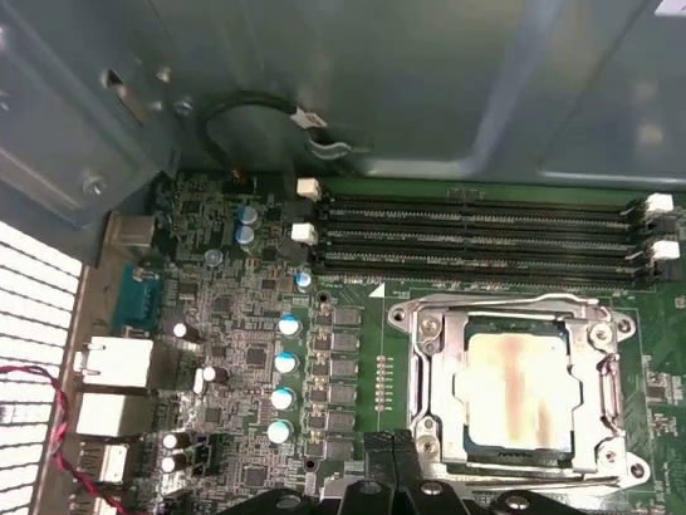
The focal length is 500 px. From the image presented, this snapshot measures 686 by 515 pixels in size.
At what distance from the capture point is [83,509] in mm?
179

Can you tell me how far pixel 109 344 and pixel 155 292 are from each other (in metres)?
0.038

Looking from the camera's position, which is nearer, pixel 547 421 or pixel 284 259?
pixel 547 421

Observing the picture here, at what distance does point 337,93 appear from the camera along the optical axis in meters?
0.176

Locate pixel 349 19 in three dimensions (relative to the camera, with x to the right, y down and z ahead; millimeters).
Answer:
(2, -68, 142)

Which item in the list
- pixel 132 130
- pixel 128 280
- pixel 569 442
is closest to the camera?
pixel 132 130

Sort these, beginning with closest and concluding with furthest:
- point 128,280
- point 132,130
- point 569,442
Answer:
point 132,130 < point 569,442 < point 128,280

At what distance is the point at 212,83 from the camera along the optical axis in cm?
17.2

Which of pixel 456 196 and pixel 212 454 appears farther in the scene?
pixel 456 196

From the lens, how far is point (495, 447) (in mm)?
187

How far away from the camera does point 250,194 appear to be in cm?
22.9

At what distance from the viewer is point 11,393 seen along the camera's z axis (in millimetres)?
150

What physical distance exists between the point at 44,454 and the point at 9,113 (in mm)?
110

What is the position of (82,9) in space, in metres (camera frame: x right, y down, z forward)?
(-0.065, -0.062, 0.126)

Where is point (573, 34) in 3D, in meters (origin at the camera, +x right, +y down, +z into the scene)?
(0.065, -0.063, 0.137)

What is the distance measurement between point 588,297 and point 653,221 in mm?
41

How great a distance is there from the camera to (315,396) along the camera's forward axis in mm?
199

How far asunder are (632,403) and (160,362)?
0.610 ft

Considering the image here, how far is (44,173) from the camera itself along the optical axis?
5.62 inches

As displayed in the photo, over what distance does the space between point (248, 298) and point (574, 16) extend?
156 millimetres

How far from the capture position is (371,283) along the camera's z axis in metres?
0.214

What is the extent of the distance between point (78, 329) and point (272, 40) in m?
0.120
